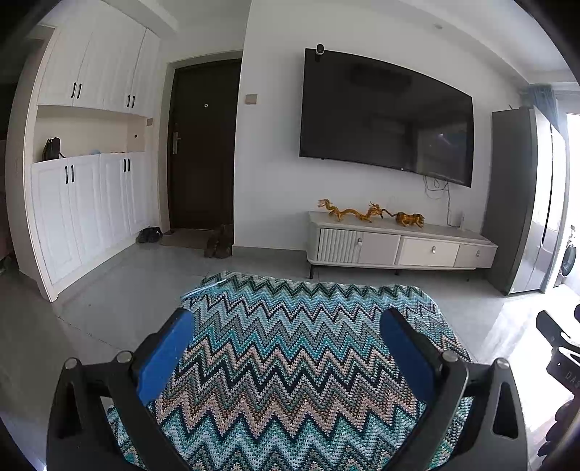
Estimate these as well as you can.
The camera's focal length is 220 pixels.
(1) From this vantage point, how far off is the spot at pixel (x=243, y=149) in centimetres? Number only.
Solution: 156
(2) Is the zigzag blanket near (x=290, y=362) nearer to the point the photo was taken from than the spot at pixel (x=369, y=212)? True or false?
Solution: True.
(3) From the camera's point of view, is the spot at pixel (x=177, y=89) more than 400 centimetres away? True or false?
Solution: False.
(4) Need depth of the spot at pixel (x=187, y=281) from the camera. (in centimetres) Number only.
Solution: 143
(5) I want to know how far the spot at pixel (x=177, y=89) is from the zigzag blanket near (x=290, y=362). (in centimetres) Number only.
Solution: 283
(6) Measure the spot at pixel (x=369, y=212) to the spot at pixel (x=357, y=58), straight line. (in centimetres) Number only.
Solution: 123
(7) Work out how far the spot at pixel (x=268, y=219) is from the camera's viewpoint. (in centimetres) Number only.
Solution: 172
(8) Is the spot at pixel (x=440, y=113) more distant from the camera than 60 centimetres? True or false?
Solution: True.
